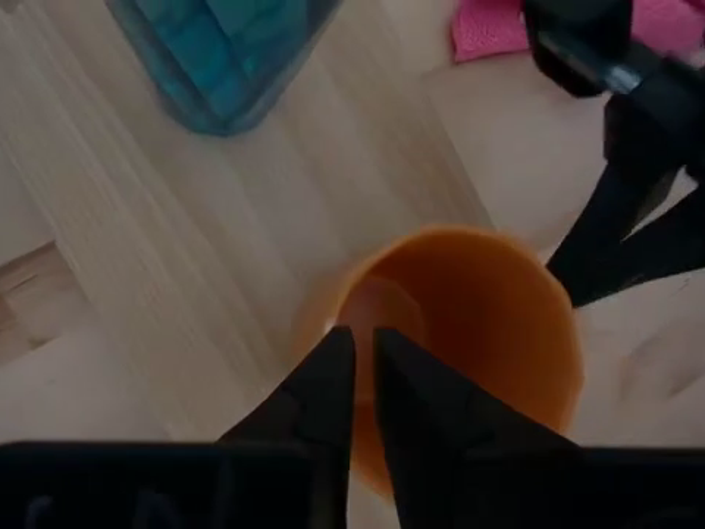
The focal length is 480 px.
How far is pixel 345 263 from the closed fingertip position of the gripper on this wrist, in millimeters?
135

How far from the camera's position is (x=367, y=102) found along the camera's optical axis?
24.7 centimetres

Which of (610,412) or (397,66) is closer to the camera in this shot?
(397,66)

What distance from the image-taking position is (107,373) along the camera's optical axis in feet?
0.794

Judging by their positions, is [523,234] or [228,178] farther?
[523,234]

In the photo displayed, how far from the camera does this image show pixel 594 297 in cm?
18.1

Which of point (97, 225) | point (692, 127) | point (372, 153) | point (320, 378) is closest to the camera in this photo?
point (320, 378)

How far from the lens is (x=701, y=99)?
0.538 ft

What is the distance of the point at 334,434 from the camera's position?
0.062 meters

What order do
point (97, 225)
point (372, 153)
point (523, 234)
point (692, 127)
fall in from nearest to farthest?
1. point (692, 127)
2. point (97, 225)
3. point (372, 153)
4. point (523, 234)

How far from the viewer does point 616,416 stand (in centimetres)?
35.2

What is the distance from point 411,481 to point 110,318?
0.583 ft

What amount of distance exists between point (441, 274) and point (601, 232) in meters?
0.061

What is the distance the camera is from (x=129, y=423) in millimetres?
245

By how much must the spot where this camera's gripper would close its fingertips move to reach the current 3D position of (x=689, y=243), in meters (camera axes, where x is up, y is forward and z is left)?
(0.027, 0.055, -0.109)

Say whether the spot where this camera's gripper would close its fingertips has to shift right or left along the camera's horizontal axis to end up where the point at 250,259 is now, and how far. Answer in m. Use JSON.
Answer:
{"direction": "left", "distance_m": 0.052}

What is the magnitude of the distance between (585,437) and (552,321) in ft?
0.724

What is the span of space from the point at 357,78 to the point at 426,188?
0.067 m

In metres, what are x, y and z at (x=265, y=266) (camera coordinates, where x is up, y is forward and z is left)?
(-0.001, 0.230, 0.043)

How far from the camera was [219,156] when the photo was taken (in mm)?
223

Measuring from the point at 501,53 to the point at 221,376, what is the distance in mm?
269

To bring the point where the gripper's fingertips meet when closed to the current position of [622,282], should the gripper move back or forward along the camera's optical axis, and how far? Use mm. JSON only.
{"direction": "forward", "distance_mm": 66}

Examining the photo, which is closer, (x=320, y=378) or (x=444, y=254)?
(x=320, y=378)

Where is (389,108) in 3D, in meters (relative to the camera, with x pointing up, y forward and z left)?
(0.082, 0.251, -0.019)

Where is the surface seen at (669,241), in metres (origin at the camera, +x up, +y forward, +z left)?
(0.008, 0.168, -0.107)

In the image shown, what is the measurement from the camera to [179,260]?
0.714 ft
